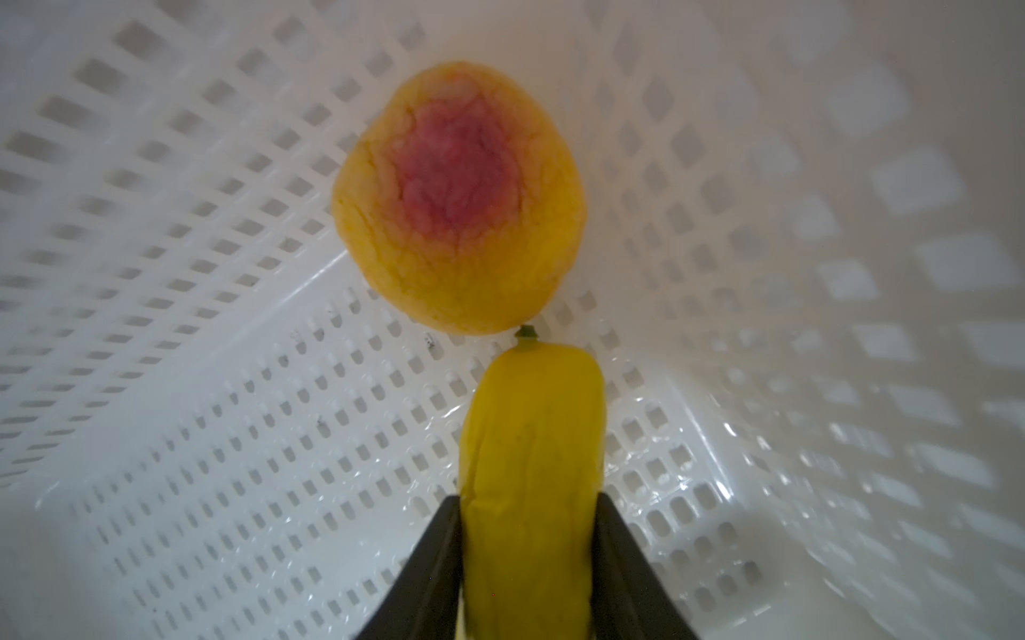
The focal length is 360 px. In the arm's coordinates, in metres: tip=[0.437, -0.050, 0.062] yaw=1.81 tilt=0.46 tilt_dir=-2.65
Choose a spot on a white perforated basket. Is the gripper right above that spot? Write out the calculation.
White perforated basket: pixel (197, 263)
Where the gripper would land: (522, 514)
Error right in the image ≈ -0.103 m
Error up in the image ≈ 0.065 m
Image right, in the arm's axes = (cos(yaw), sin(yaw)) = (cos(1.81), sin(1.81)) = (-0.237, 0.972)
Image up, in the arm's axes = (-sin(yaw), cos(yaw)) = (-0.972, -0.237)
Move = error right × image right + error up × image up = -0.103 × (-0.237, 0.972) + 0.065 × (-0.972, -0.237) = (-0.039, -0.116) m
New position = tip + move = (0.437, -0.050) + (-0.039, -0.116) = (0.398, -0.166) m
Distance to move = √((-0.039)² + (-0.116)²) = 0.122 m
Lined up (within 0.02 m)? 0.122 ≥ 0.02, so no
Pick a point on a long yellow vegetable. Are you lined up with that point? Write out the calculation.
Long yellow vegetable: pixel (531, 447)
Where the gripper would land: (522, 514)
Error right in the image ≈ 0.004 m
Error up in the image ≈ 0.023 m
Image right, in the arm's axes = (cos(yaw), sin(yaw)) = (cos(1.81), sin(1.81)) = (-0.237, 0.972)
Image up, in the arm's axes = (-sin(yaw), cos(yaw)) = (-0.972, -0.237)
Move = error right × image right + error up × image up = 0.004 × (-0.237, 0.972) + 0.023 × (-0.972, -0.237) = (-0.023, -0.002) m
New position = tip + move = (0.437, -0.050) + (-0.023, -0.002) = (0.414, -0.052) m
Distance to move = √((-0.023)² + (-0.002)²) = 0.023 m
Lined up (within 0.02 m)? 0.023 ≥ 0.02, so no
